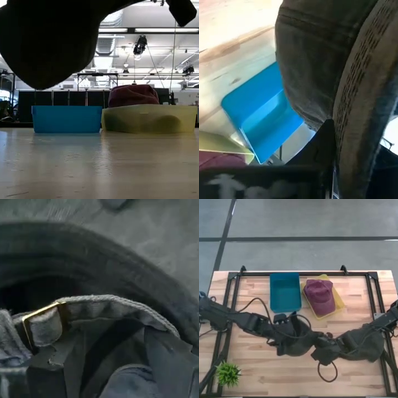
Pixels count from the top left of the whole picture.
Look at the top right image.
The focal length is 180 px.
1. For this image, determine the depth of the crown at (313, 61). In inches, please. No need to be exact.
5 inches
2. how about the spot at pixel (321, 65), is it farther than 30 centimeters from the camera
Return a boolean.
false
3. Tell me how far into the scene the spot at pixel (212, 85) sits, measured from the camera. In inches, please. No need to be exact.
12 inches
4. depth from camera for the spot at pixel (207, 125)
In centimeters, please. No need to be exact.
35 centimeters
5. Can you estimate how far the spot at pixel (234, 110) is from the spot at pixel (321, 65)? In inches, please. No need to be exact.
10 inches
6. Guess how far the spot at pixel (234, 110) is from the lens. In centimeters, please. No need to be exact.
32 centimeters
